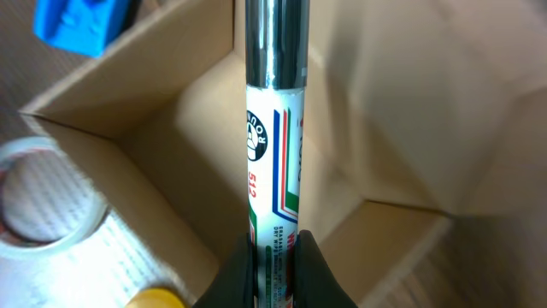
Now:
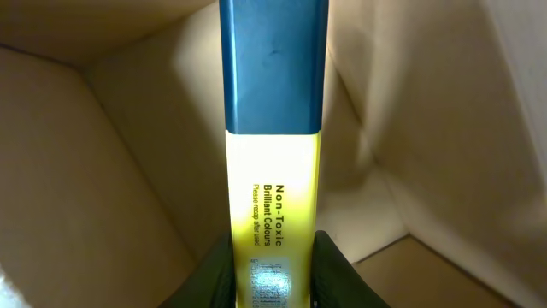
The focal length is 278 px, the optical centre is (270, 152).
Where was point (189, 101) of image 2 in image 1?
[189, 144]
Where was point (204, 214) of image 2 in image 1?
[215, 219]
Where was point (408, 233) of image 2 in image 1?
[366, 199]
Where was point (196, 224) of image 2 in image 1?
[211, 229]
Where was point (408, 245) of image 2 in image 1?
[365, 206]
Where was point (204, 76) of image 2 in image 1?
[196, 126]
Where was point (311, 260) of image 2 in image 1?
on the gripper
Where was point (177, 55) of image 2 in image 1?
[176, 117]
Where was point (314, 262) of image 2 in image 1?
on the gripper
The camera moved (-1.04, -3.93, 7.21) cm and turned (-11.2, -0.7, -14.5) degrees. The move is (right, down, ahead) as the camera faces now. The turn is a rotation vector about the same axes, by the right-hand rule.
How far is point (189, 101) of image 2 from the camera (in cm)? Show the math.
Same point in image 1: (189, 144)
Lens distortion: small
With the camera's turn undone = (189, 144) rotated by (11.2, 0.7, 14.5) degrees = (202, 69)
Shift in y = 69 - 101 = -32 px
Pixels from centre = 69 - 152 = -83 px
Depth = (focal length · move down - pixels from centre · move ahead) / shift = (278 · (-3.93) - (-83) · 7.21) / (-32) = (-1092.54 - (-598.43)) / (-32) = -494.11 / (-32) = 15.4 cm
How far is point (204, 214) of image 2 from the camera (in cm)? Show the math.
Same point in image 1: (215, 219)
Lens distortion: small
With the camera's turn undone = (215, 219) rotated by (11.2, 0.7, 14.5) degrees = (212, 149)
Shift in y = 149 - 214 = -65 px
Pixels from centre = 149 - 152 = -3 px
Depth = (focal length · move down - pixels from centre · move ahead) / shift = (278 · (-3.93) - (-3) · 7.21) / (-65) = (-1092.54 - (-21.63)) / (-65) = -1070.91 / (-65) = 16.5 cm
